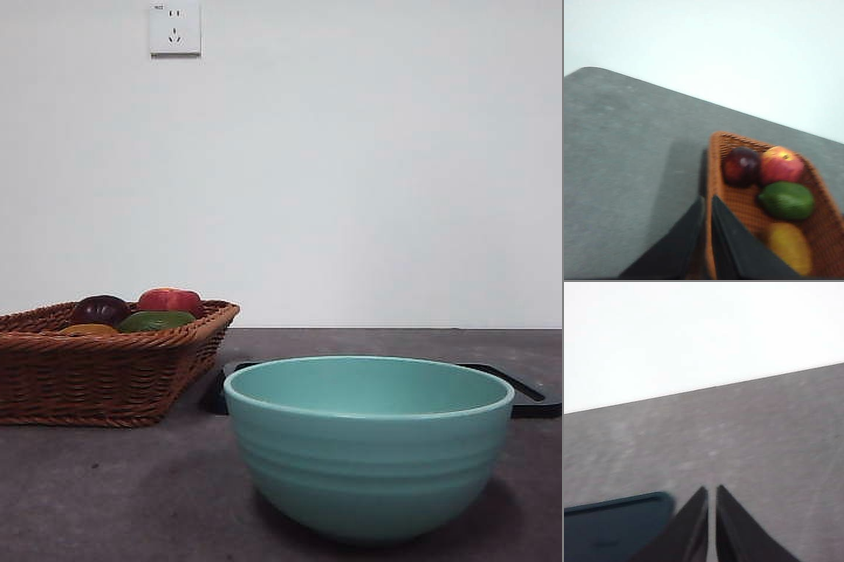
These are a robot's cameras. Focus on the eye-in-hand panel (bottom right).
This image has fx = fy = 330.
the dark plate at pixel <579, 536> offset from the fingertips along pointing direction ... 8.8 inches
the dark plate at pixel <579, 536> L-R distance from jaws ... Left: 6.3 inches
